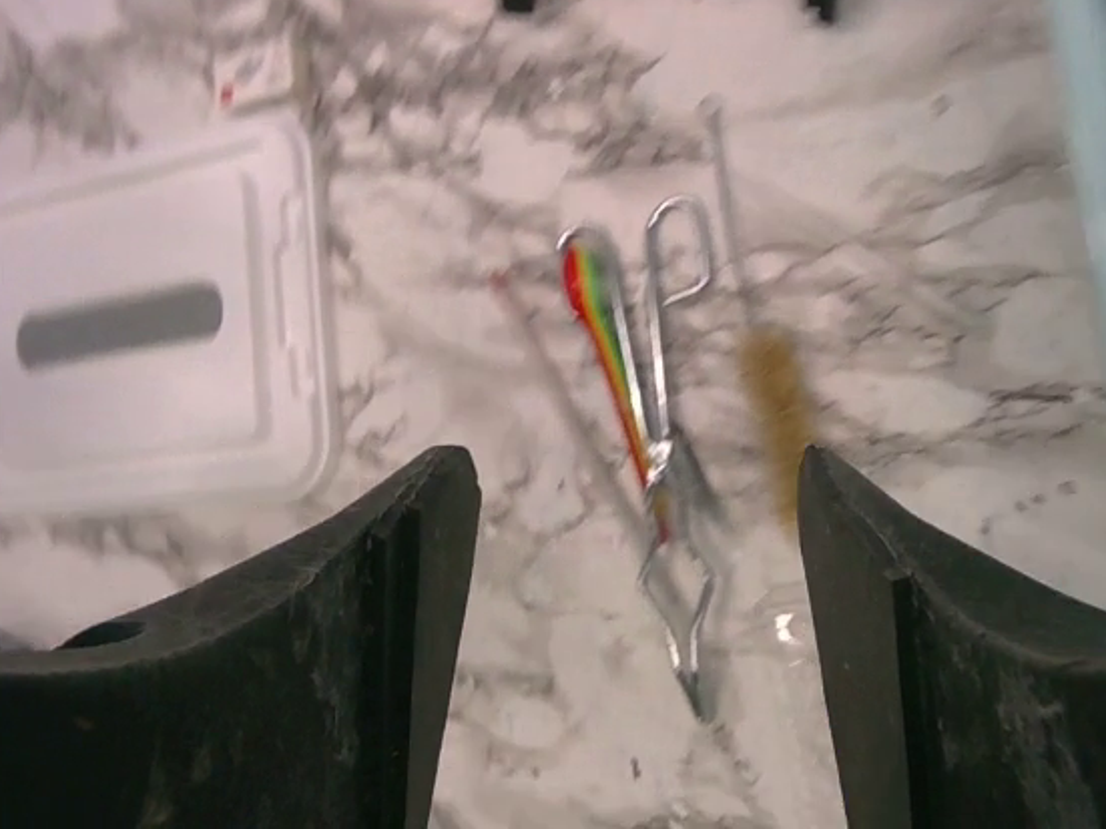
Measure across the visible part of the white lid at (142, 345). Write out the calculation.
Physical size ≈ 21.0 cm
Edge pixels: (130, 156), (154, 507)
Size in pixels = √((154 − 130)² + (507 − 156)²) = 352 px
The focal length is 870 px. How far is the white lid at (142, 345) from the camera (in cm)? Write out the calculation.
Distance = focal length × physical size ÷ size in pixels = 870 × 21.0 ÷ 352 = 51.9 cm
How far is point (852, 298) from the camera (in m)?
0.38
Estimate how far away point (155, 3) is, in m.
0.53
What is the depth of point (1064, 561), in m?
0.34
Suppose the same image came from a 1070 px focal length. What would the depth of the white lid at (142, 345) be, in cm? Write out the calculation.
Distance = focal length × physical size ÷ size in pixels = 1070 × 21.0 ÷ 352 = 63.8 cm
